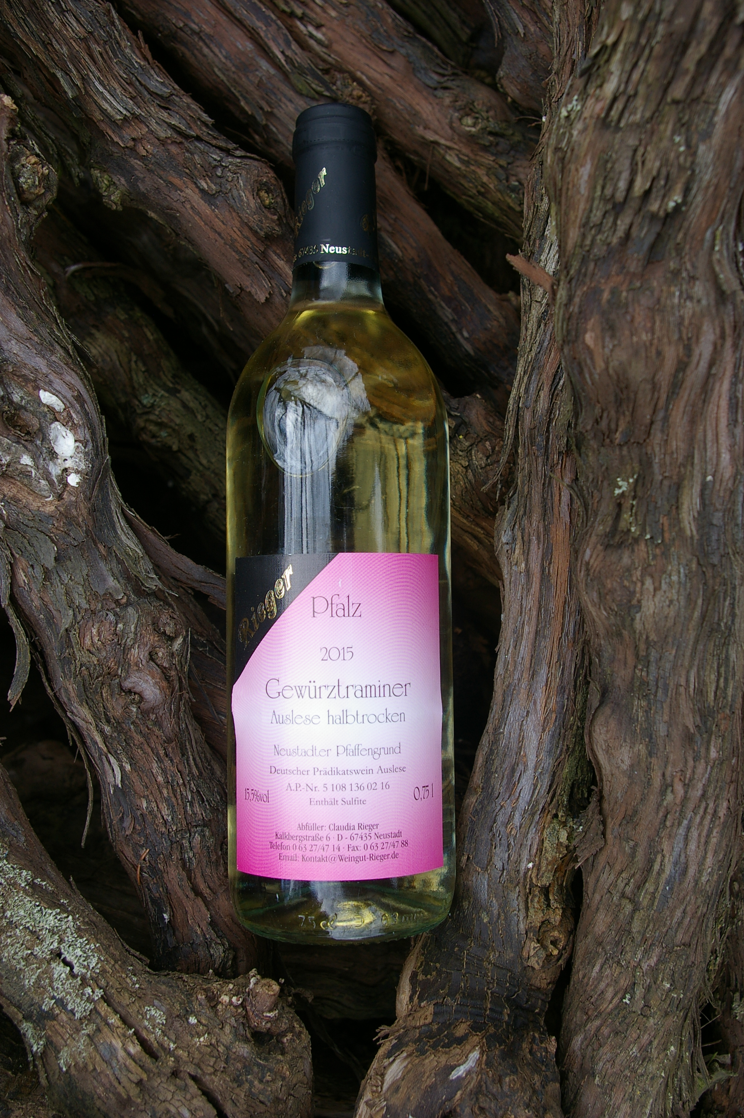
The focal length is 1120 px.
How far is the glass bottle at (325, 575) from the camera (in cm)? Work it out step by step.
Endpoints: (341, 104), (341, 943)
Physical size ≈ 29.1 cm
Apparent size = 943 − 104 = 839 px
Distance from the camera = focal length × physical size / apparent size = 1120 × 29.1 / 839 = 38.8 cm
